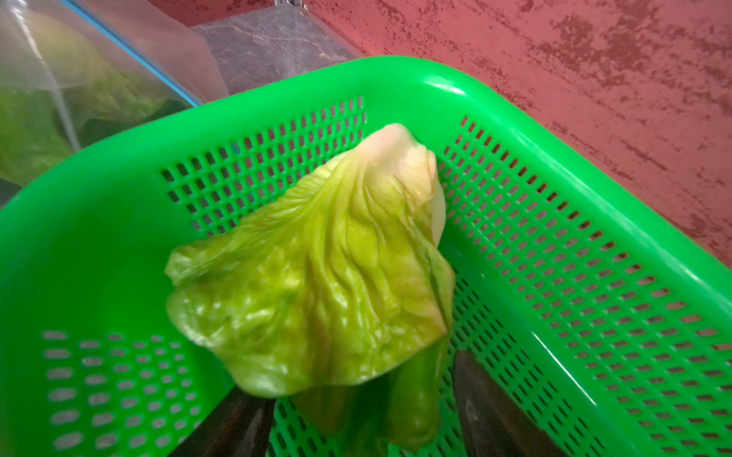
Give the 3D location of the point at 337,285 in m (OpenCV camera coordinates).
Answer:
(-0.008, 0.020, 0.089)

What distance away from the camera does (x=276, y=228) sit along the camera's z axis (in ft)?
0.342

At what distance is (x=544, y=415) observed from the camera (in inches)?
6.49

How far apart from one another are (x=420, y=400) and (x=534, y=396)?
14.4cm

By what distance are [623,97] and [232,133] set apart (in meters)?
0.286

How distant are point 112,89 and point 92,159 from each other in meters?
0.034

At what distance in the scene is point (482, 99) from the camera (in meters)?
0.165

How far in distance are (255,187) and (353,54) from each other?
0.279 metres

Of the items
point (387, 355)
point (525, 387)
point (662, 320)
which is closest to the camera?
point (387, 355)

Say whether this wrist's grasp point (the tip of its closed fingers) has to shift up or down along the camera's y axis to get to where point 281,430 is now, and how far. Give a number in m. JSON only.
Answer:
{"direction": "down", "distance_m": 0.057}

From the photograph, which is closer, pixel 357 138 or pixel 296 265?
pixel 296 265

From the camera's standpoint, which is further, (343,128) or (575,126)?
(575,126)

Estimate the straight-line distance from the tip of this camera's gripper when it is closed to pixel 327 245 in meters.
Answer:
0.045

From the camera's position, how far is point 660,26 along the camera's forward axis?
170 mm

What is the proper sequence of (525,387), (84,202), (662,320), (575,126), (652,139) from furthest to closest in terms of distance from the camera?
(575,126)
(652,139)
(525,387)
(662,320)
(84,202)

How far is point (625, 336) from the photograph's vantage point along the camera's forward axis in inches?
5.82

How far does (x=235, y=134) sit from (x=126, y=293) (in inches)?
3.62

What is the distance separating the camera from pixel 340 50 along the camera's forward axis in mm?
354

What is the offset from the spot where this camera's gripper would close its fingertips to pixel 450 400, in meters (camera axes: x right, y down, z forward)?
(0.057, 0.055, 0.069)

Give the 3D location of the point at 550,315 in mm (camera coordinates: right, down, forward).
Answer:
(132, 60, 179)

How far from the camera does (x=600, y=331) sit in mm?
157

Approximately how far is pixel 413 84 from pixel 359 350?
0.163m

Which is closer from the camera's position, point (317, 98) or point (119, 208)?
point (119, 208)

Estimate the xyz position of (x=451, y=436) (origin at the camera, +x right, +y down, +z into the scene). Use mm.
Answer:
(55, 120, 156)

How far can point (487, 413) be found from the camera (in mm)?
71

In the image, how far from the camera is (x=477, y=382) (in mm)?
79

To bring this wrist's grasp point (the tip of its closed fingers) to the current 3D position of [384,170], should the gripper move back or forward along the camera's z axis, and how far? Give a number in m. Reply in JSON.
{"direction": "forward", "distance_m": 0.039}
